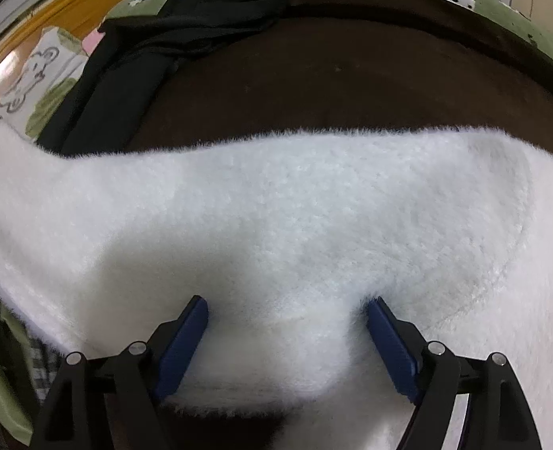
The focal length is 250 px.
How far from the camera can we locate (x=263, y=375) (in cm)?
10.2

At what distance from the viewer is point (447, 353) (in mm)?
61

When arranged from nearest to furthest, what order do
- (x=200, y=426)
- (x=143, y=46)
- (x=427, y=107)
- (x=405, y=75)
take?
(x=200, y=426)
(x=427, y=107)
(x=405, y=75)
(x=143, y=46)

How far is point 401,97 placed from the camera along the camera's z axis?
178 millimetres

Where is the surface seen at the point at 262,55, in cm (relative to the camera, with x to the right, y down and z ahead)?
(-2.0, -22.1, 26.0)

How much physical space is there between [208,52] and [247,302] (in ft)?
1.211

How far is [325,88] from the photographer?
198mm

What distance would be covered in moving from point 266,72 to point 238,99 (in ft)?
0.189

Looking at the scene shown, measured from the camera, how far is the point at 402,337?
0.075 meters

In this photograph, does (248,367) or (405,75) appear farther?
(405,75)

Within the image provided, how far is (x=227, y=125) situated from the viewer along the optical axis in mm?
195

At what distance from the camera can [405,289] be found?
4.23 inches

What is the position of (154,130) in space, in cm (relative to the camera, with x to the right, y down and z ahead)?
(-13.0, -10.1, 22.1)

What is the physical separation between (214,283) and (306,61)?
0.834ft

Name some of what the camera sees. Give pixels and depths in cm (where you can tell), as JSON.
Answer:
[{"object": "brown bedspread", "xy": [346, 83], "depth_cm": 19.7}, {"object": "fluffy white sweater", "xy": [286, 227]}]

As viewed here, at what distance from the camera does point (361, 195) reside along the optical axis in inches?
5.13

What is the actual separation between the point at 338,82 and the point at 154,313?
0.245 m

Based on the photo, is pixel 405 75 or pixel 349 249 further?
pixel 405 75
